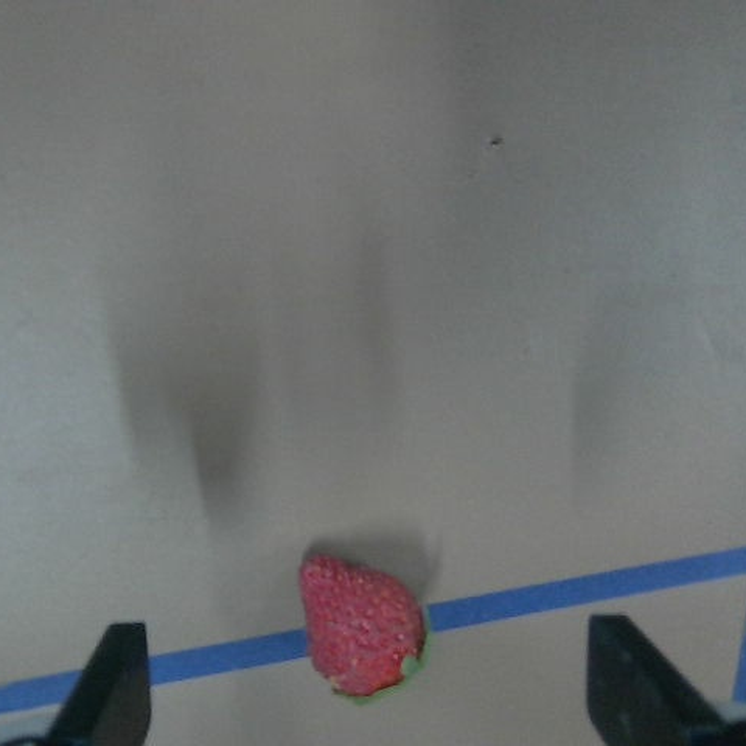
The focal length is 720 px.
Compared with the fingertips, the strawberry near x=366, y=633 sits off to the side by 0.002 metres right.
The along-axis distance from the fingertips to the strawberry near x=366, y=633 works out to 0.017 metres.
